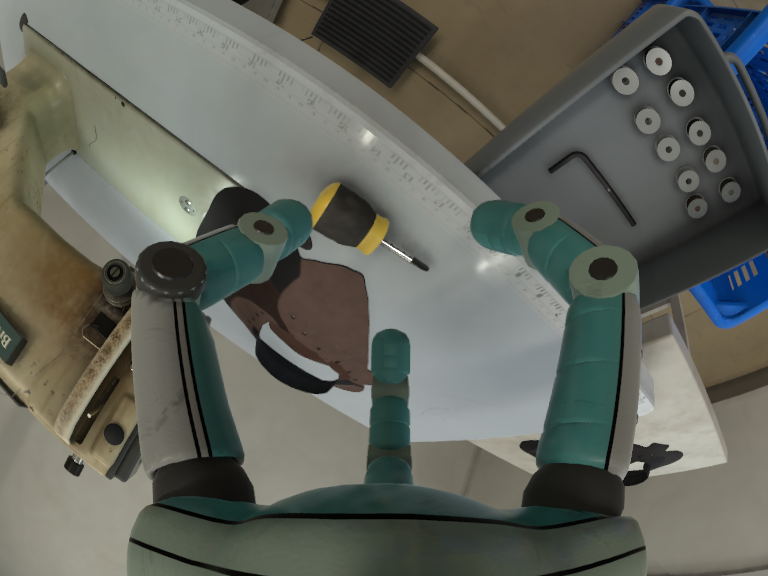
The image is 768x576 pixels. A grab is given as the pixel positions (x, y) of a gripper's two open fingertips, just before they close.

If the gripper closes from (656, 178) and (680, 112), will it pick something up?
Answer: Yes

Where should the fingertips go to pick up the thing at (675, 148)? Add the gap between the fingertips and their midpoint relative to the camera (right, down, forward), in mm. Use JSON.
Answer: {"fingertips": [[660, 168], [674, 121]], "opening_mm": 45, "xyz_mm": [226, -113, 193]}

